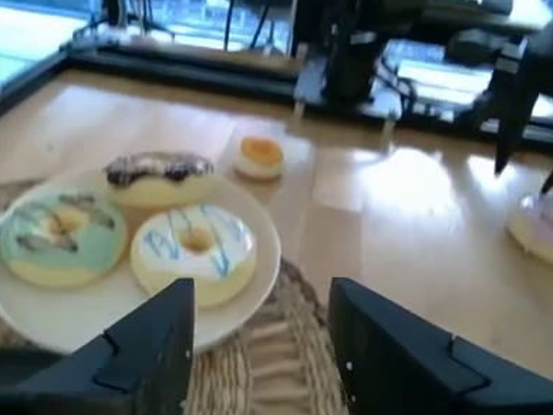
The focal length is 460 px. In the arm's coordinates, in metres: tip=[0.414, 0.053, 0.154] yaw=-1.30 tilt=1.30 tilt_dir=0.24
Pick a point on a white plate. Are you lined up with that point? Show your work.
White plate: at (235, 307)
Where the gripper would land, going straight down: below the image
Error right in the image ≈ 0.008 m
Error up in the image ≈ 0.123 m
Image right, in the arm's axes = (cos(yaw), sin(yaw)) = (cos(-1.30), sin(-1.30)) = (0.267, -0.964)
Image up, in the arm's axes = (-sin(yaw), cos(yaw)) = (0.964, 0.267)
Move = error right × image right + error up × image up = 0.008 × (0.267, -0.964) + 0.123 × (0.964, 0.267) = (0.121, 0.025) m
Target = tip + move = (0.414, 0.053) + (0.121, 0.025) = (0.535, 0.078) m
Length of the move = √(0.121² + 0.025²) = 0.124 m
Lined up (within 0.02 m)? 0.124 ≥ 0.02, so no
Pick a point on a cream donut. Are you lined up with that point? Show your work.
Cream donut: at (191, 248)
Where the gripper would land, going straight down: below the image
Error right in the image ≈ -0.021 m
Error up in the image ≈ 0.154 m
Image right, in the arm's axes = (cos(yaw), sin(yaw)) = (cos(-1.30), sin(-1.30)) = (0.267, -0.964)
Image up, in the arm's axes = (-sin(yaw), cos(yaw)) = (0.964, 0.267)
Move = error right × image right + error up × image up = -0.021 × (0.267, -0.964) + 0.154 × (0.964, 0.267) = (0.143, 0.061) m
Target = tip + move = (0.414, 0.053) + (0.143, 0.061) = (0.557, 0.114) m
Length of the move = √(0.143² + 0.061²) = 0.155 m
Lined up (within 0.02 m)? 0.155 ≥ 0.02, so no
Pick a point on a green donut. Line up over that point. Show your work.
Green donut: at (61, 233)
Where the gripper would land, going straight down: below the image
Error right in the image ≈ -0.109 m
Error up in the image ≈ 0.167 m
Image right, in the arm's axes = (cos(yaw), sin(yaw)) = (cos(-1.30), sin(-1.30)) = (0.267, -0.964)
Image up, in the arm's axes = (-sin(yaw), cos(yaw)) = (0.964, 0.267)
Move = error right × image right + error up × image up = -0.109 × (0.267, -0.964) + 0.167 × (0.964, 0.267) = (0.132, 0.150) m
Target = tip + move = (0.414, 0.053) + (0.132, 0.150) = (0.546, 0.203) m
Length of the move = √(0.132² + 0.150²) = 0.200 m
Lined up to begin with (within 0.02 m)? 0.200 ≥ 0.02, so no
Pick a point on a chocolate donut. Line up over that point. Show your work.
Chocolate donut: at (159, 172)
Where the gripper would land, going straight down: below the image
Error right in the image ≈ -0.047 m
Error up in the image ≈ 0.197 m
Image right, in the arm's axes = (cos(yaw), sin(yaw)) = (cos(-1.30), sin(-1.30)) = (0.267, -0.964)
Image up, in the arm's axes = (-sin(yaw), cos(yaw)) = (0.964, 0.267)
Move = error right × image right + error up × image up = -0.047 × (0.267, -0.964) + 0.197 × (0.964, 0.267) = (0.177, 0.098) m
Target = tip + move = (0.414, 0.053) + (0.177, 0.098) = (0.591, 0.151) m
Length of the move = √(0.177² + 0.098²) = 0.202 m
Lined up to begin with (within 0.02 m)? 0.202 ≥ 0.02, so no
